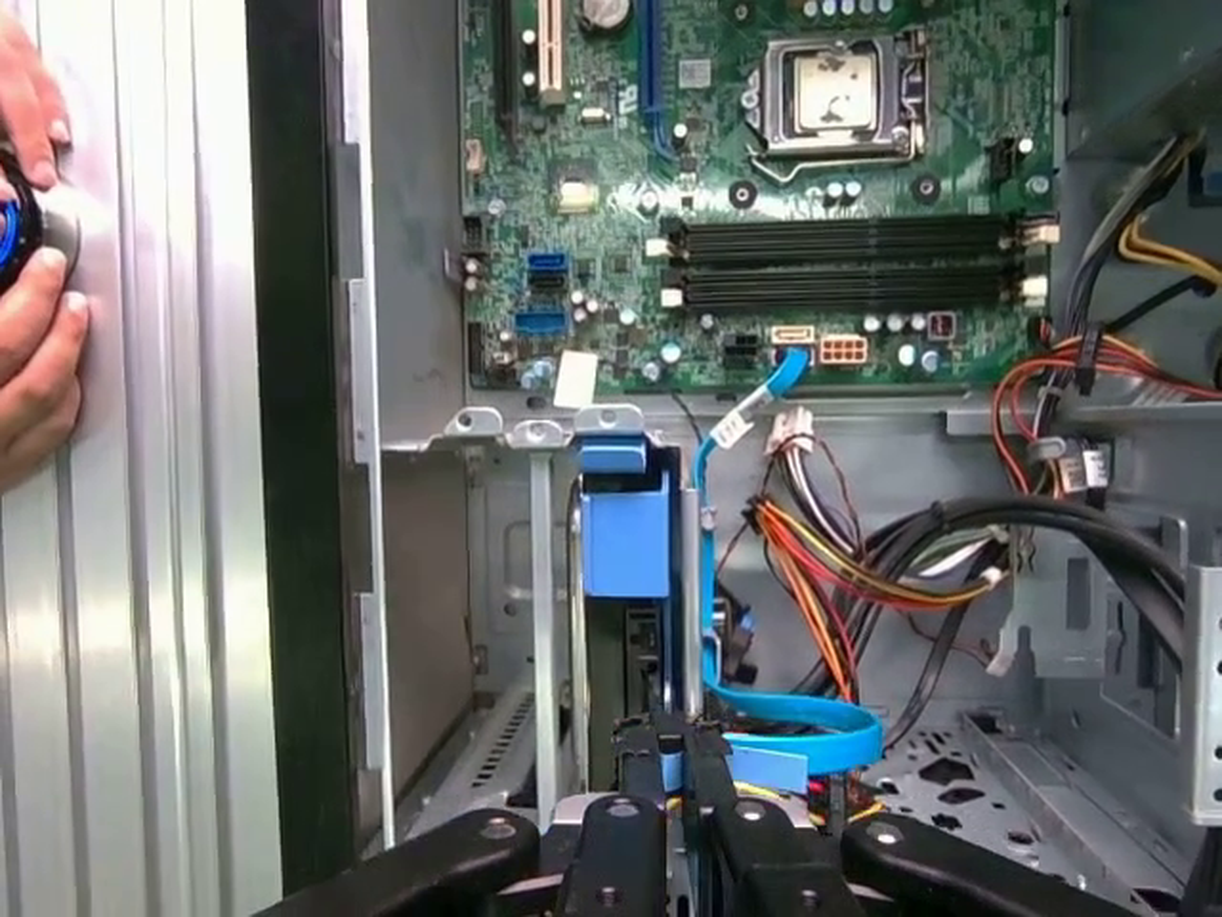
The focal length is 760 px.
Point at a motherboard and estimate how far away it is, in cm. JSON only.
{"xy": [711, 186], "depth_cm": 32.2}
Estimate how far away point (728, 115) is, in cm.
31.9
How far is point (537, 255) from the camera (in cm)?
32.2
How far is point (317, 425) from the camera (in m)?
0.180
